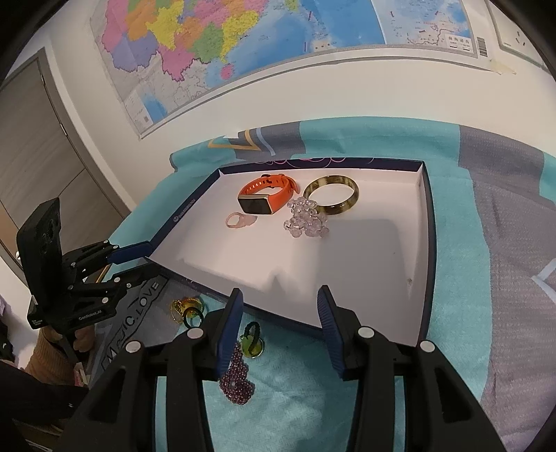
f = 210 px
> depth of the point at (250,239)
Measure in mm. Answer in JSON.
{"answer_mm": 224}
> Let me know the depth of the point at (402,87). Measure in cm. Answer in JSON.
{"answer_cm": 20}
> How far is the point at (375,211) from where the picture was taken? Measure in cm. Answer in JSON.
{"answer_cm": 19}
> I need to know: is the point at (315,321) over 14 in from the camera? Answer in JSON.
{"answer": false}
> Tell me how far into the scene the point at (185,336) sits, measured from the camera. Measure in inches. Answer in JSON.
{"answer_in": 3}
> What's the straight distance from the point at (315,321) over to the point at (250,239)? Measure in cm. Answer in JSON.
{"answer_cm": 11}
